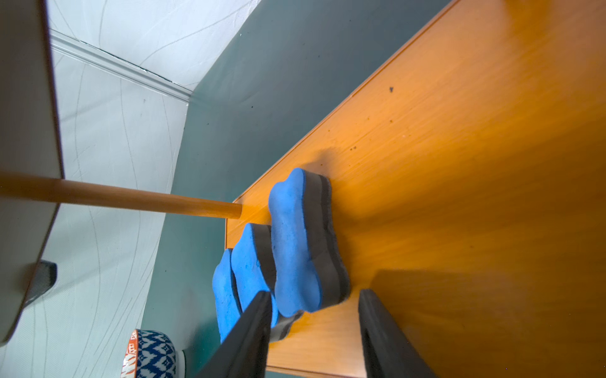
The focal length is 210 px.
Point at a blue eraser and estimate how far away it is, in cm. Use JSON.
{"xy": [312, 277], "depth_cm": 10.2}
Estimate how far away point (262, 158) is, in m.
0.23
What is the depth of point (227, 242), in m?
0.24
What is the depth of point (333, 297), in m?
0.10
